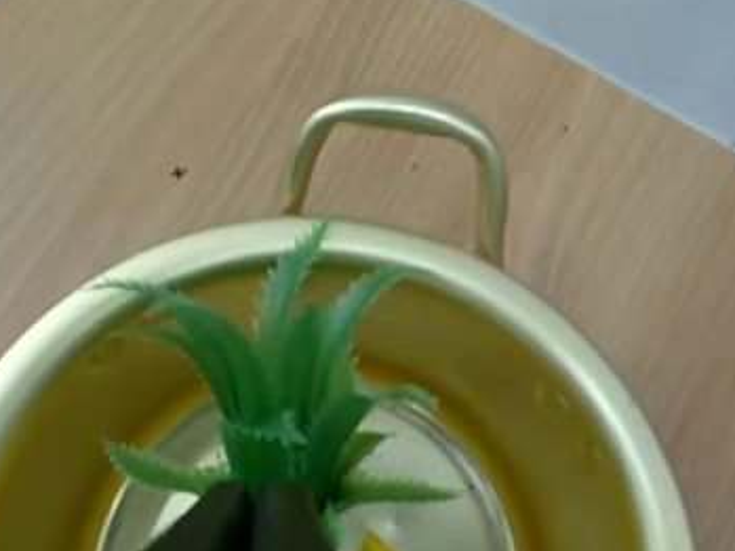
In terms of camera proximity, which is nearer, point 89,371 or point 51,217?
point 89,371

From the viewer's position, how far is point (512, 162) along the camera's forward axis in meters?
0.284

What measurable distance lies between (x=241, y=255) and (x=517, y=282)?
6.4 centimetres

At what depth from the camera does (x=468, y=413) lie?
0.759ft

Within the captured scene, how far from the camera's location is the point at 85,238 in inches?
10.38

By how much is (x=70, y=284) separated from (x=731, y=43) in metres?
0.239

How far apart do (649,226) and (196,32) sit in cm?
17.3

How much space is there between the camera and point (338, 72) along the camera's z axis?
0.292m

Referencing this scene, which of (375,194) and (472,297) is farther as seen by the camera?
(375,194)

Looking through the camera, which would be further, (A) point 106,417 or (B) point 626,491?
(A) point 106,417

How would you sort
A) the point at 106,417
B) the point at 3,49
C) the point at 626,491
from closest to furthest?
the point at 626,491 → the point at 106,417 → the point at 3,49

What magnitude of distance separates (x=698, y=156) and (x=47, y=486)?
0.772ft

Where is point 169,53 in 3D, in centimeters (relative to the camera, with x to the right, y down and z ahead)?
(-7.0, -7.9, 29.0)

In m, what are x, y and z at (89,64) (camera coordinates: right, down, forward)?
(-0.098, -0.075, 0.286)

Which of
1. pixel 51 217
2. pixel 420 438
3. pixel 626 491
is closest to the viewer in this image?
pixel 626 491

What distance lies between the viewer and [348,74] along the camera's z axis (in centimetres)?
29.2

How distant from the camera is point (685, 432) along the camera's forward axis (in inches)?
10.03

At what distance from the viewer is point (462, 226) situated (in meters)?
0.274

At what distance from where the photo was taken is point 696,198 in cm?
28.4

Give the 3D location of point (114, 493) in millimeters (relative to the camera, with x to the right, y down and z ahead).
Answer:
(-71, 61, 226)

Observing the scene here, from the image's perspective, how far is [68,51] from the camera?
0.944ft

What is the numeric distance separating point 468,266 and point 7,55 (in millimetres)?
194

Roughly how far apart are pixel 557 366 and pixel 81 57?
0.202m
